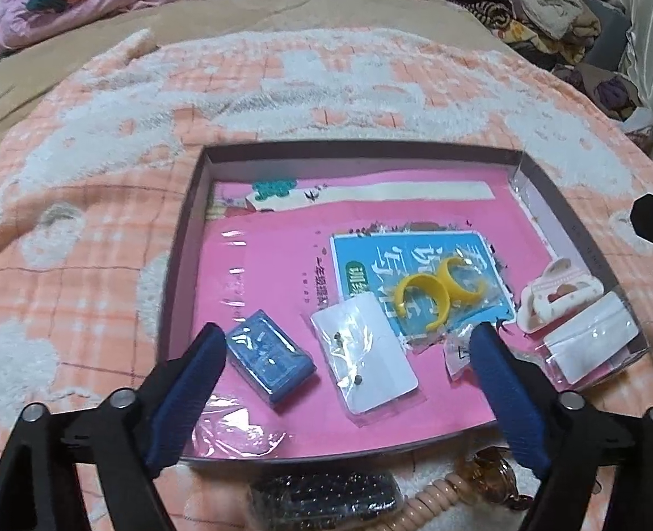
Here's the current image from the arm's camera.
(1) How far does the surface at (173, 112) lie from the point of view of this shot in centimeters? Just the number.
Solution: 35.2
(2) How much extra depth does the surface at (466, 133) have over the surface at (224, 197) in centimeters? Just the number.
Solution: 9.8
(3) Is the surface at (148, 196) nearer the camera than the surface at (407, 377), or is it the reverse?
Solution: surface at (407, 377)
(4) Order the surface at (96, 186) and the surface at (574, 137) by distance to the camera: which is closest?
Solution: surface at (96, 186)
